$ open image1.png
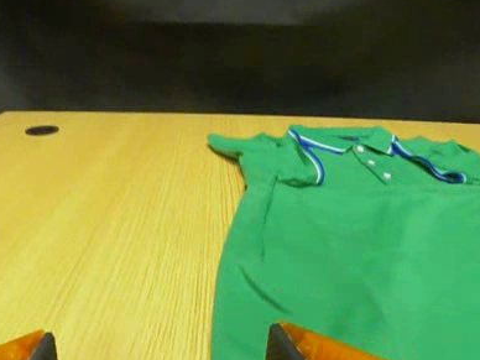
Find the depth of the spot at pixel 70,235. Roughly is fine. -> 12 inches from the camera.
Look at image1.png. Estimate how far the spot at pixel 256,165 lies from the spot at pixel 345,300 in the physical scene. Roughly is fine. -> Roughly 9 inches.
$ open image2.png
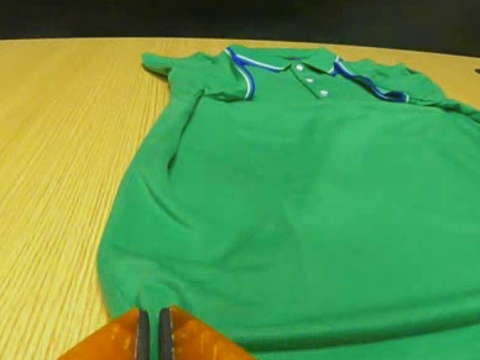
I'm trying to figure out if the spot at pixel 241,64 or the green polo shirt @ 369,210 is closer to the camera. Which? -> The nearer one is the green polo shirt @ 369,210.
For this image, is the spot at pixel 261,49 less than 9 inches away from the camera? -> No.
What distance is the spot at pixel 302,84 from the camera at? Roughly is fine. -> Depth: 16 inches.
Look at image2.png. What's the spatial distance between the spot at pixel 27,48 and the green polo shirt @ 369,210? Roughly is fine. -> Estimated: 21 inches.
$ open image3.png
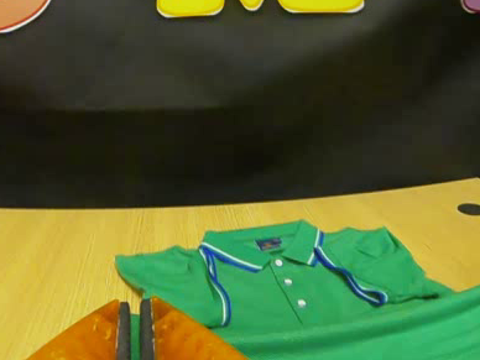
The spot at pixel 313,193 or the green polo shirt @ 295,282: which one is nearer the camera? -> The green polo shirt @ 295,282 is the nearer one.
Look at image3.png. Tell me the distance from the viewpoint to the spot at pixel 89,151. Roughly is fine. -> Depth: 24 inches.
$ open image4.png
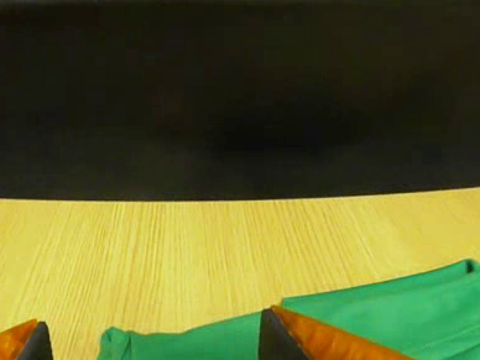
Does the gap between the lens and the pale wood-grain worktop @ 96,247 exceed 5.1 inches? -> Yes.
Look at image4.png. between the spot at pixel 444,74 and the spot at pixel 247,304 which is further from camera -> That's the spot at pixel 444,74.
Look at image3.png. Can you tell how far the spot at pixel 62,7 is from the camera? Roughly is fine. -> The depth is 20 inches.
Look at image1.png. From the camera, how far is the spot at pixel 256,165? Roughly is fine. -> About 17 inches.
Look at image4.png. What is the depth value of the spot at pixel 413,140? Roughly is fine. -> Estimated at 12 inches.
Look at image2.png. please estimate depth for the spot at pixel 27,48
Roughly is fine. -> Estimated at 20 inches.
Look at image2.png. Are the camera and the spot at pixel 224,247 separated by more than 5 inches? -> Yes.
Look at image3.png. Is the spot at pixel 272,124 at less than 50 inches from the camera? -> Yes.
